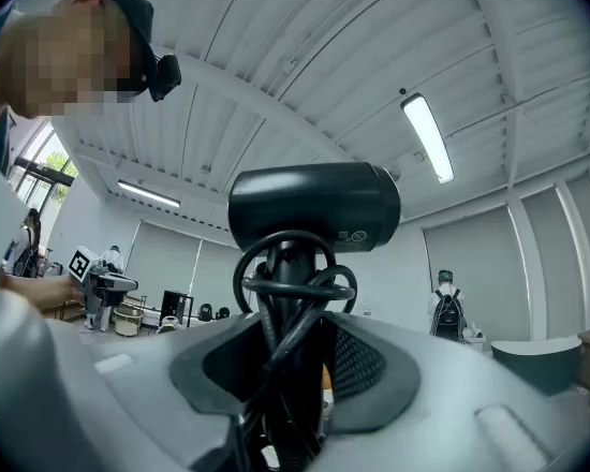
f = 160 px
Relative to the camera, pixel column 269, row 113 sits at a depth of 3.9 feet.
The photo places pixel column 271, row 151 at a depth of 6.0 feet.
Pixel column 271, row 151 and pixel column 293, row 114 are 1.9 feet apart.
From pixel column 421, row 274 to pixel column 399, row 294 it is 1.8 feet.
